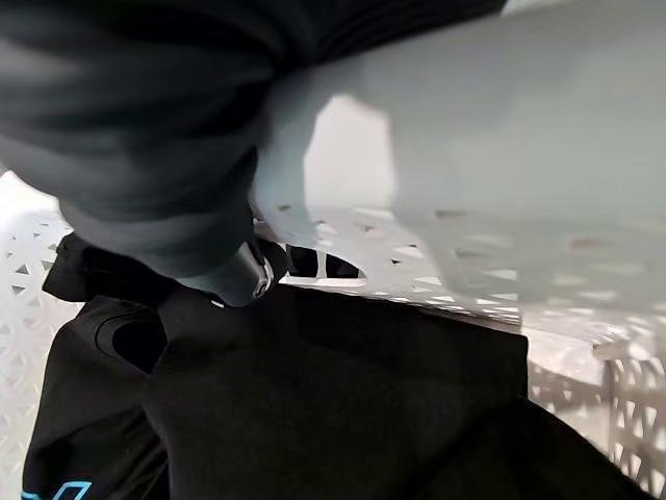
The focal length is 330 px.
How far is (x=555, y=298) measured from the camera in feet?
0.34

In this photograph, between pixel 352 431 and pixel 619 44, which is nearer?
pixel 619 44

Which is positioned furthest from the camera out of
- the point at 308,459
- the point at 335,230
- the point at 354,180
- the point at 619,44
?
the point at 308,459

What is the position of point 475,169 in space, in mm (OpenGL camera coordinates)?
(24, 14, -50)

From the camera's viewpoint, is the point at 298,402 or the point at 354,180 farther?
the point at 298,402

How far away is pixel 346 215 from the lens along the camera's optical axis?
0.228 feet

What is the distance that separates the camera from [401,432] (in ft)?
0.47

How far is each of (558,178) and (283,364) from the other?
5.24 inches

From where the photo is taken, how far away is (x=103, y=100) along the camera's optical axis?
0.130 ft

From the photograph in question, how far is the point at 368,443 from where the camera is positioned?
0.463ft

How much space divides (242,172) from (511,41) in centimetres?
4.6

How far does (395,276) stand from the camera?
116 mm

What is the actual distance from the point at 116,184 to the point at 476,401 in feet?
0.54

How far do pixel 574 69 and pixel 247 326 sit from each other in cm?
15.2

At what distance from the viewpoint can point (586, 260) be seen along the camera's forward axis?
0.07 m

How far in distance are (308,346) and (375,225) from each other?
3.97 inches

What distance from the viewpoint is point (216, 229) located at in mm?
71

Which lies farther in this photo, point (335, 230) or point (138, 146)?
point (335, 230)

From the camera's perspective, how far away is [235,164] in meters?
0.06

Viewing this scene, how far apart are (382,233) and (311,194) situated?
0.068ft

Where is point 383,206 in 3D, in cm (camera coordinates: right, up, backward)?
(1.2, 1.1, -6.0)

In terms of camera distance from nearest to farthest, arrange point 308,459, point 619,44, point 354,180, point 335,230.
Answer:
point 619,44, point 354,180, point 335,230, point 308,459

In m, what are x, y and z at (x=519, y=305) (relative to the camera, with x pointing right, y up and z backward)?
(0.077, -0.015, -0.126)
